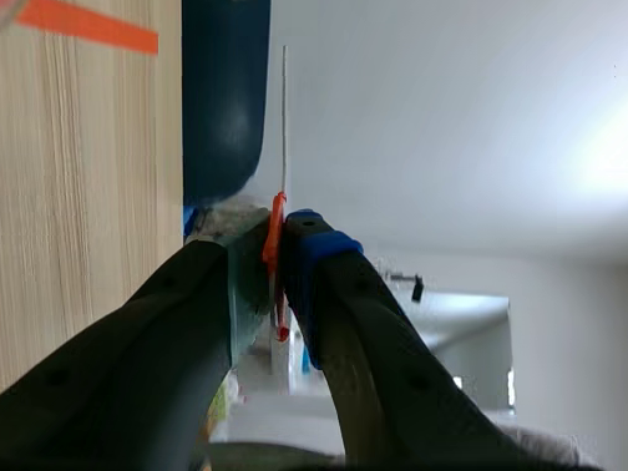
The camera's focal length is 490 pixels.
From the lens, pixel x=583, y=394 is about 235.5 centimeters away.
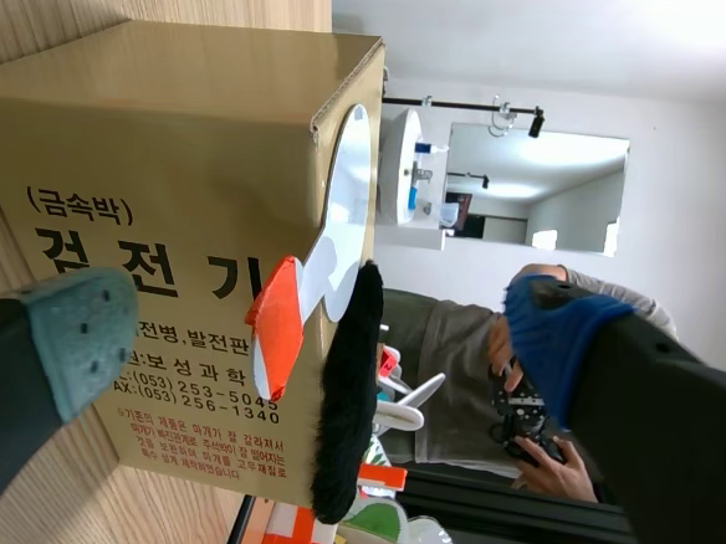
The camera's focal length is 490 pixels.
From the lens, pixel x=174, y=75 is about 13.8 centimeters away.
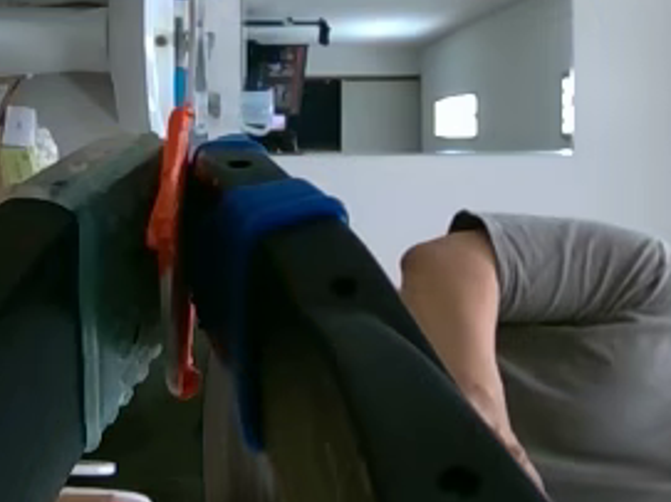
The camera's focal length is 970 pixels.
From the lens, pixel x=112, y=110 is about 234.6 centimeters away.
